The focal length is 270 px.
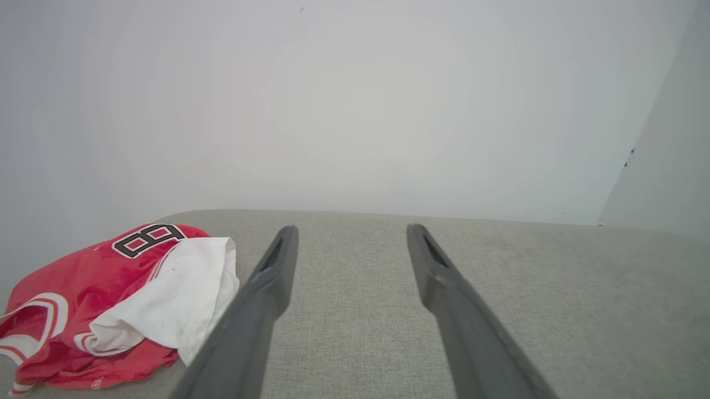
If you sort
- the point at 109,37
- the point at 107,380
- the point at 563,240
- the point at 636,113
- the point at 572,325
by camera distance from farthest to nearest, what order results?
the point at 636,113
the point at 109,37
the point at 563,240
the point at 572,325
the point at 107,380

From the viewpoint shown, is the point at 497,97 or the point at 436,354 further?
the point at 497,97

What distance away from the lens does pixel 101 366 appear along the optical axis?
0.198 metres

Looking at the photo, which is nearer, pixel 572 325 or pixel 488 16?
pixel 572 325

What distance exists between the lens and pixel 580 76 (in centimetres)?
51.2

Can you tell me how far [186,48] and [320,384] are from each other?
1.775 ft

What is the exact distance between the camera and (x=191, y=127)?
0.523 metres

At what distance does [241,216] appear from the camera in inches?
16.67

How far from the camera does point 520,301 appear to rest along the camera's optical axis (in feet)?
0.875

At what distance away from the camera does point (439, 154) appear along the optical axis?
570 mm

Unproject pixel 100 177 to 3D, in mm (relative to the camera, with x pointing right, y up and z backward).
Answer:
(-517, 31, -539)

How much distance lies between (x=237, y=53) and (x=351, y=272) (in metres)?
0.429

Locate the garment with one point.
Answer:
(116,299)

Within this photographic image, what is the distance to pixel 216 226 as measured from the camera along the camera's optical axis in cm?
39.9

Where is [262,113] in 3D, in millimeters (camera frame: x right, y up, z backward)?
(-178, 152, -528)

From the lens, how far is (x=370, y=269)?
12.15 inches

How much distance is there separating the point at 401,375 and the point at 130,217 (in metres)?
0.657

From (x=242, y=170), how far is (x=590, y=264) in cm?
58.9
